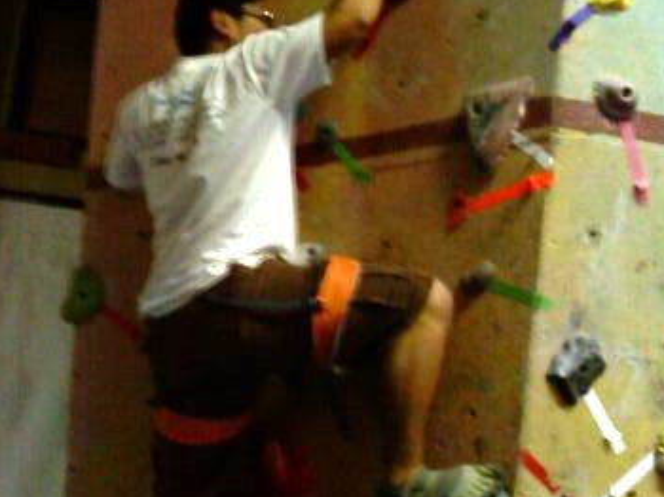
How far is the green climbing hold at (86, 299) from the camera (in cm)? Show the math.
Edge pixels: (83, 265), (83, 325)
Real size ≈ 14.9 cm
Size in the image = 325 - 265 = 60 px
Focal length ≈ 1130 px
Depth = focal length · real size / size in the image = 1130 · 14.9 / 60 = 280.6 cm
